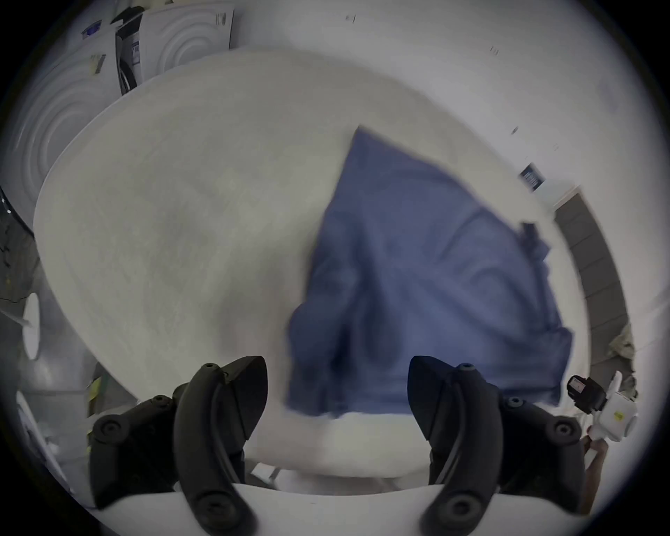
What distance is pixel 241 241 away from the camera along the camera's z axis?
150 millimetres

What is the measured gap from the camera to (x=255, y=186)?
0.171m

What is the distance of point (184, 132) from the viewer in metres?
0.173

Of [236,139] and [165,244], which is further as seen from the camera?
[236,139]

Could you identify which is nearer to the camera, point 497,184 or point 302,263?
point 302,263

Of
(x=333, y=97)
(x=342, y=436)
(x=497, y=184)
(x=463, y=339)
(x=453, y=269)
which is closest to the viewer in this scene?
(x=342, y=436)

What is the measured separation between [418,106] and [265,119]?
0.515 metres

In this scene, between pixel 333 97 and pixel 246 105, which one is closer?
pixel 246 105

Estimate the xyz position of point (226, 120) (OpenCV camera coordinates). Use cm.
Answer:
(-15.0, -20.3, 19.6)

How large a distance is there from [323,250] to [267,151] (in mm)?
137

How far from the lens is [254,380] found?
8.9 cm

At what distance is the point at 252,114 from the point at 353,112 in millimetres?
174

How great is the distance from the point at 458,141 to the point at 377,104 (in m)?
0.274

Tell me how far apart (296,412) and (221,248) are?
142 millimetres

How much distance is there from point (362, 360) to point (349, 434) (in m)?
0.070

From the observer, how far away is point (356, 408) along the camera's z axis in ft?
0.451

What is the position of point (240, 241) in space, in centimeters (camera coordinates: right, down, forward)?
(-7.8, -2.2, 15.0)

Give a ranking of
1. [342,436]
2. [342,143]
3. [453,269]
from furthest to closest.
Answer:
[342,143]
[453,269]
[342,436]

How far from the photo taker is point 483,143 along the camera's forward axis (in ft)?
2.016

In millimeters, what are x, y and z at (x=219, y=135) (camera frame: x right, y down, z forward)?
(-144, -166, 184)

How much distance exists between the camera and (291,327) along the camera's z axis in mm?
141

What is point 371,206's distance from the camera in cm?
20.3

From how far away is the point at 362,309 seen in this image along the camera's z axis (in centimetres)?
16.0
